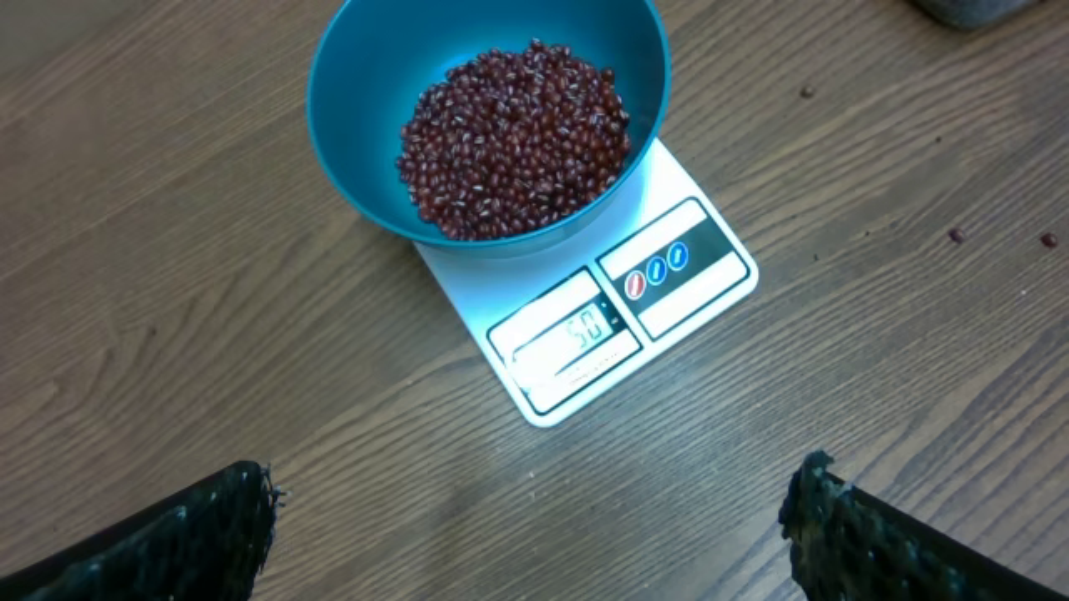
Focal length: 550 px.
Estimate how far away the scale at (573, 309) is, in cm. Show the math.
True size ≈ 15.2 cm
Opposite edges: (477, 341), (704, 194)
Size in the image = sqrt((704 - 477)^2 + (341 - 194)^2) = 270 px
Depth = focal length * true size / size in the image = 550 * 15.2 / 270 = 31.0 cm
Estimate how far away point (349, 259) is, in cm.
34.3
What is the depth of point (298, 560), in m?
0.298
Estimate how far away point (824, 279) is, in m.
0.308
